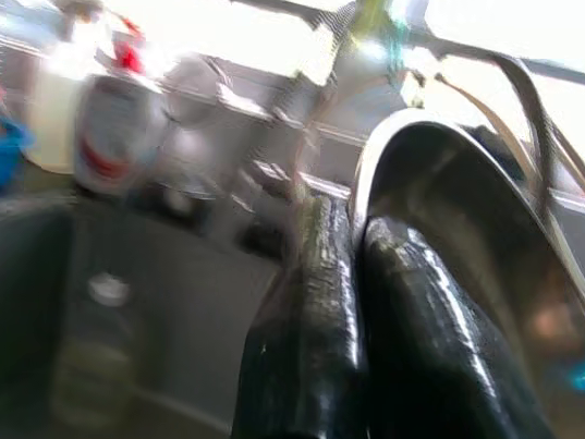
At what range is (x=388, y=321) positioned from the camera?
0.067 meters

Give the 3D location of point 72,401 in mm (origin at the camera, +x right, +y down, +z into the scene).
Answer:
(-234, 193, 466)

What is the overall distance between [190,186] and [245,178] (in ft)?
0.207

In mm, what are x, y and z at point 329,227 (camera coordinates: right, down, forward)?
(7, 1, 83)

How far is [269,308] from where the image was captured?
0.216 ft

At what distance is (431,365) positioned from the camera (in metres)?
0.059

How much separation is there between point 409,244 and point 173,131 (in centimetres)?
45.9

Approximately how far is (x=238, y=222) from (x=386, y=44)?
247 mm

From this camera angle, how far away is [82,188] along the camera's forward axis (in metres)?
0.487

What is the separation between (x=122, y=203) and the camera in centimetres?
48.0

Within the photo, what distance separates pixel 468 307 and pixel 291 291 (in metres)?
0.026

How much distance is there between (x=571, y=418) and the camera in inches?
7.45

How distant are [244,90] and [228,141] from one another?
0.210ft

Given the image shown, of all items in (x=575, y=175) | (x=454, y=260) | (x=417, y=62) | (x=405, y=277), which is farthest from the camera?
(x=417, y=62)

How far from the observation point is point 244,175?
1.647 feet

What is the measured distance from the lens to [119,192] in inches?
18.87

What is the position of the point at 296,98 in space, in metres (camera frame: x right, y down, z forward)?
(0.005, -0.135, 0.489)

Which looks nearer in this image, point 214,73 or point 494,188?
point 494,188

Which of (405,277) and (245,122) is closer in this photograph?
(405,277)

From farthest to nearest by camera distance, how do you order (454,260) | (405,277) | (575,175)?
(575,175)
(454,260)
(405,277)

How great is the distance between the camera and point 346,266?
72 mm

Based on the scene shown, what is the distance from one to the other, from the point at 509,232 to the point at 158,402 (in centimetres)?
45.8

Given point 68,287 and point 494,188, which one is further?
point 68,287
